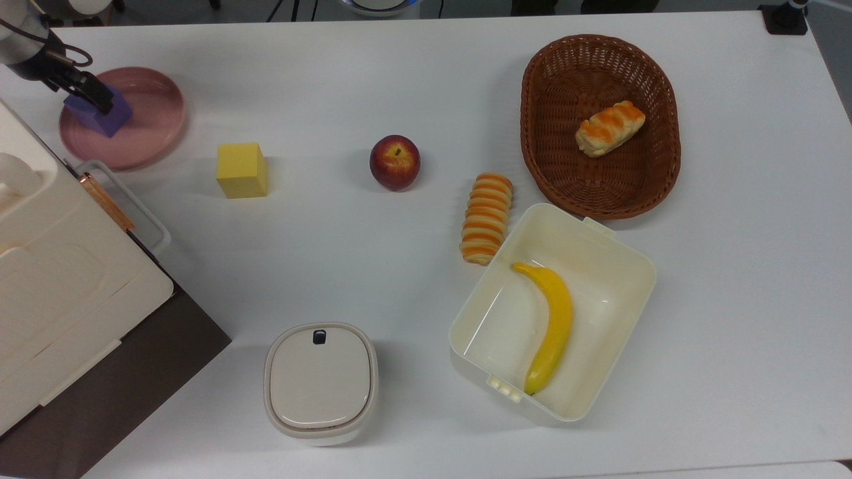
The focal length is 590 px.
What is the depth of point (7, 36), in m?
0.71
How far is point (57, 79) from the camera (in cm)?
83.5
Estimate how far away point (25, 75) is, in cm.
78.8
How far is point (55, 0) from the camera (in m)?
0.65
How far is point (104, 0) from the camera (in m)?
0.68
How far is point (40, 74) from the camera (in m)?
0.79
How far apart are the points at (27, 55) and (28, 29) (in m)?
0.04
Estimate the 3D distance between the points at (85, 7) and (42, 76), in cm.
19.2
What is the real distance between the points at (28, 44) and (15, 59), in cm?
2.6
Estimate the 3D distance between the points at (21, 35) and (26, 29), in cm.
0.9
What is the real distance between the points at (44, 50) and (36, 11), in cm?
5.3
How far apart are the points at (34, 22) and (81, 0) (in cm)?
13.0
